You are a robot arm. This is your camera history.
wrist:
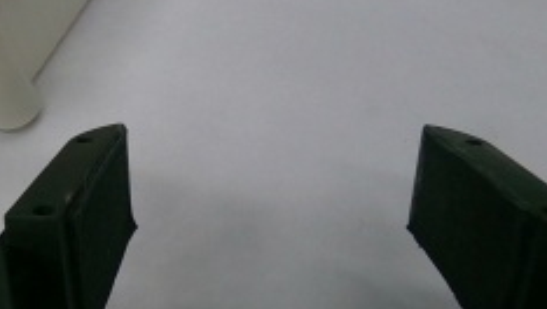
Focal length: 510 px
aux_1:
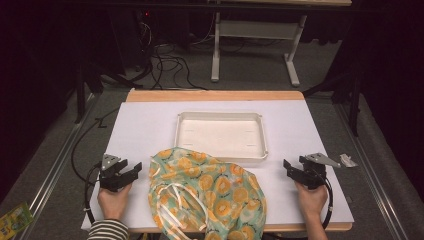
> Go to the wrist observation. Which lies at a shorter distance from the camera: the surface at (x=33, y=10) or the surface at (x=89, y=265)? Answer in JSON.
{"estimate": "surface at (x=89, y=265)"}
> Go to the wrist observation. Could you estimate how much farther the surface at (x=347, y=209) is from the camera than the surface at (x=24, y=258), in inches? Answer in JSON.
{"estimate_in": 2.5}
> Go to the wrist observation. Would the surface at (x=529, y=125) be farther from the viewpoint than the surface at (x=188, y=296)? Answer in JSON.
{"estimate": true}
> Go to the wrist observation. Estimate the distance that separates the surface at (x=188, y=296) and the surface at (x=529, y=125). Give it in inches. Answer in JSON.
{"estimate_in": 4.1}
